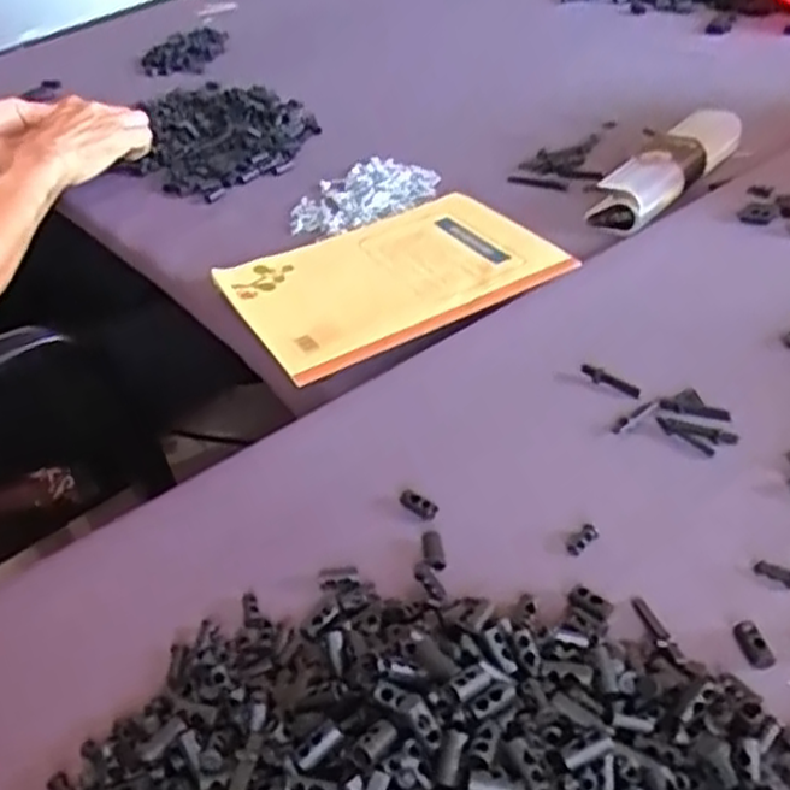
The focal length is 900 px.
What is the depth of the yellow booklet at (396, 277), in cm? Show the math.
Edges: (253, 334), (546, 240)
Actual size ≈ 21.2 cm
Size in pixels = sqrt((546 - 253)^2 + (334 - 240)^2) = 308 px
Distance from the camera = focal length * actual size / size in pixels = 900 * 21.2 / 308 = 61.9 cm
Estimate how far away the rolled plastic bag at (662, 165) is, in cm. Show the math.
Edges: (591, 226), (734, 112)
Actual size ≈ 13.8 cm
Size in pixels = sqrt((734 - 591)^2 + (226 - 112)^2) = 183 px
Distance from the camera = focal length * actual size / size in pixels = 900 * 13.8 / 183 = 67.9 cm
